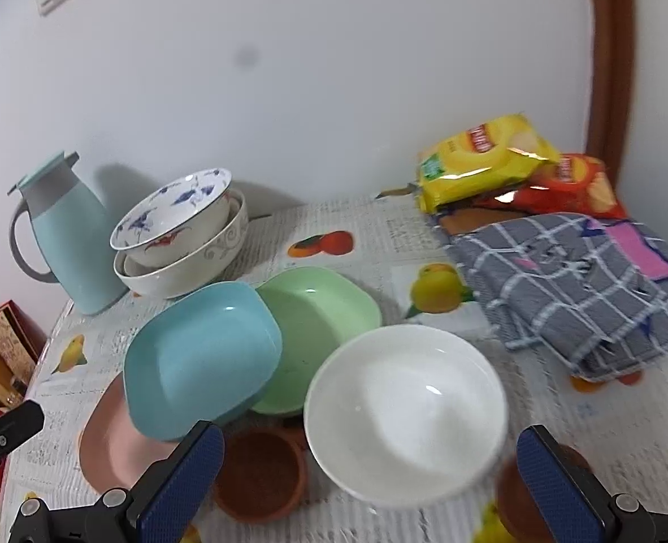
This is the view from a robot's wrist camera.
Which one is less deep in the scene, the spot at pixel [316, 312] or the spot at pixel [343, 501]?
spot at pixel [343, 501]
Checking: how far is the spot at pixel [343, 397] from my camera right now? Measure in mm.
222
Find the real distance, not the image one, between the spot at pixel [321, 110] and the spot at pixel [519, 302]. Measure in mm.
368
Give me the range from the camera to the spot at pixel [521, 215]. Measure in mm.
400
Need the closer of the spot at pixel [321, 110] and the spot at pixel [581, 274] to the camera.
spot at pixel [581, 274]
